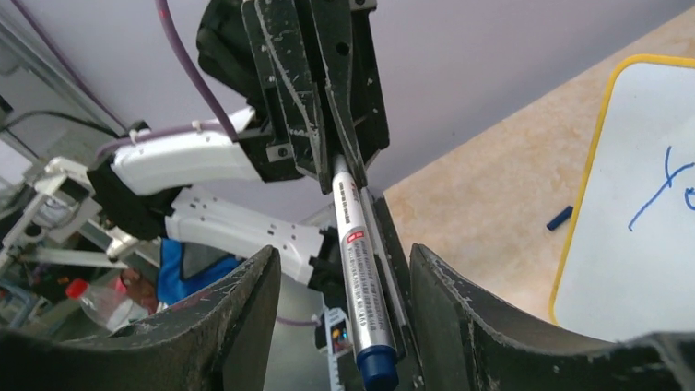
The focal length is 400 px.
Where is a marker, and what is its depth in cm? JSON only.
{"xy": [371, 333], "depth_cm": 10.4}
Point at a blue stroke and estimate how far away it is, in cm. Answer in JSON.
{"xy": [691, 194], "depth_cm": 28.6}
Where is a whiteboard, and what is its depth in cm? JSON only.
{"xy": [653, 268], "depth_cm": 31.7}
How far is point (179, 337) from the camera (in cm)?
6.1
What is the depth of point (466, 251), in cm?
59.0
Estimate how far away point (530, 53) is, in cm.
74.1
